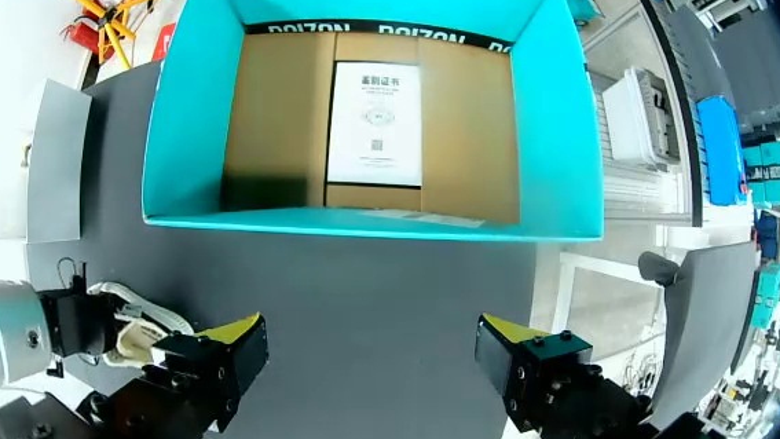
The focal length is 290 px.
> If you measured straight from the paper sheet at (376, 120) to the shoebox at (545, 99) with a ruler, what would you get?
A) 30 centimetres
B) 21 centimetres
B) 21 centimetres
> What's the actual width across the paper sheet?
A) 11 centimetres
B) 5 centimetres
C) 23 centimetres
A) 11 centimetres
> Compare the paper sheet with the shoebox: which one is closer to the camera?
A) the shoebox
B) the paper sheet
A) the shoebox
